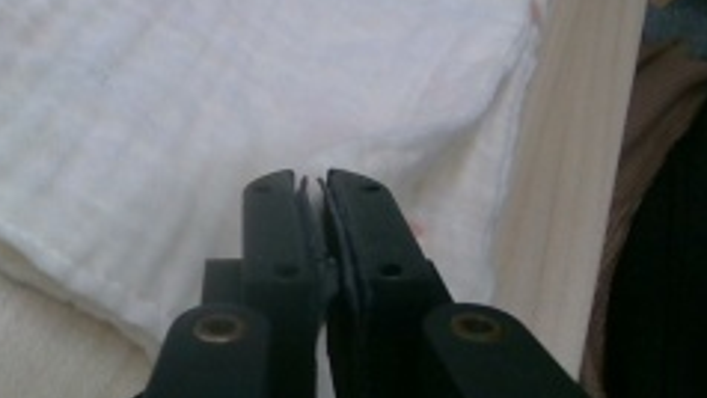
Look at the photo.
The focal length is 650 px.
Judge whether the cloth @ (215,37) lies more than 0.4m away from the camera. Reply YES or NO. NO
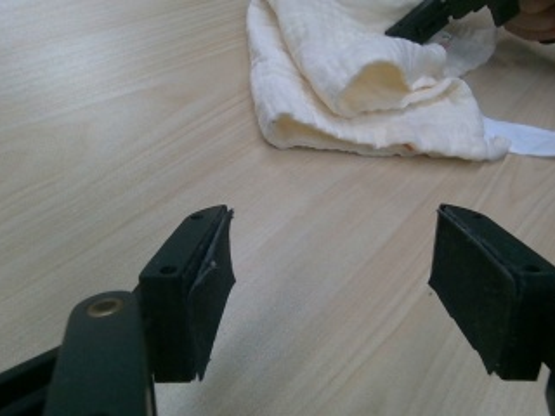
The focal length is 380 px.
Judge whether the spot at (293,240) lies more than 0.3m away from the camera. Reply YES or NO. NO
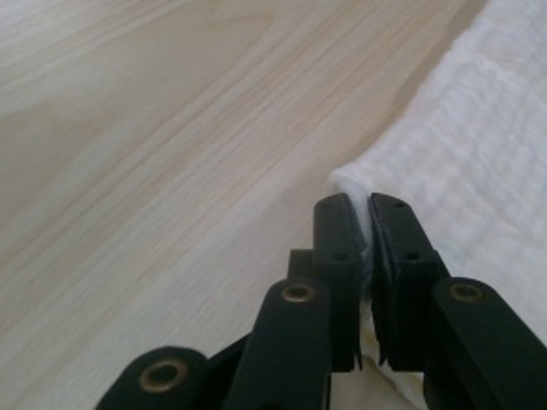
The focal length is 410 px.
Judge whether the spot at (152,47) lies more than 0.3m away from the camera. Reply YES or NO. NO
